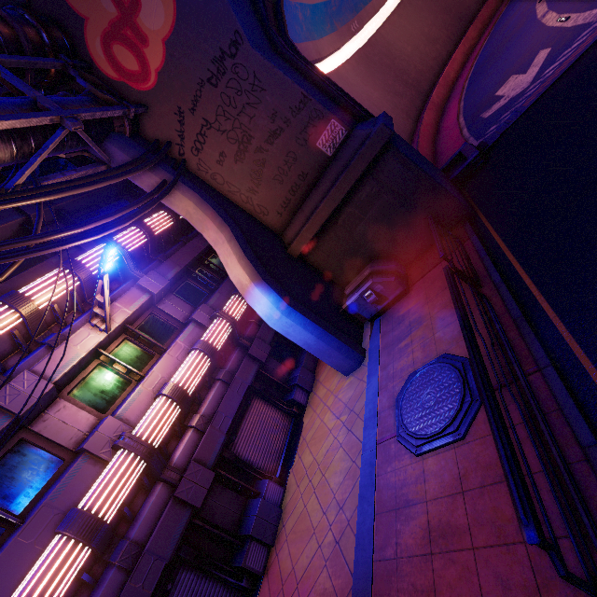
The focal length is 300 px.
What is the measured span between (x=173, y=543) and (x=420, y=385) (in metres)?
6.76

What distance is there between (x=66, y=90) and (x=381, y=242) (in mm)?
12716

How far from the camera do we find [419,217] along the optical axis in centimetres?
997

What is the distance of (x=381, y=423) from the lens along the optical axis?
7074 mm

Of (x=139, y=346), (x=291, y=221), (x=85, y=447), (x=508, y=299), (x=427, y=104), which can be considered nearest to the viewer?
(x=508, y=299)

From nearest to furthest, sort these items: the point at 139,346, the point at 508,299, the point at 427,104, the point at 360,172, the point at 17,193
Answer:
the point at 508,299, the point at 17,193, the point at 360,172, the point at 139,346, the point at 427,104

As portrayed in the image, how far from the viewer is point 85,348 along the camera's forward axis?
8.49 meters

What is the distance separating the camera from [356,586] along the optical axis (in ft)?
16.7

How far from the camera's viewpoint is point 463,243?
8711 mm

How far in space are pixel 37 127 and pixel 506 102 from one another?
17.0 m

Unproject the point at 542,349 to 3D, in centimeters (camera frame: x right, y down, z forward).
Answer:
(391, 82, 479)

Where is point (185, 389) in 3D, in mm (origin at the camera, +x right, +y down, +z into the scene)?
(-3334, 2676, 8781)

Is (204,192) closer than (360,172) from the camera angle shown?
No

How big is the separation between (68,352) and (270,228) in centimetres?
771

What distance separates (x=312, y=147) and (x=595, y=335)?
8.74 meters

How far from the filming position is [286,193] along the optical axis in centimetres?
1101

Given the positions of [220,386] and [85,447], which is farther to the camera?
[220,386]

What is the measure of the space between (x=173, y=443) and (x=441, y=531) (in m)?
7.13

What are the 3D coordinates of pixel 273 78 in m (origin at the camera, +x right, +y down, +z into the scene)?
(-0.75, -6.69, 9.09)

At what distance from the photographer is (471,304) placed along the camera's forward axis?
22.5ft

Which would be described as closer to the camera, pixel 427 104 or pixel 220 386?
pixel 220 386

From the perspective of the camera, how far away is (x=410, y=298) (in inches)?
373

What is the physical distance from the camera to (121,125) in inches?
394
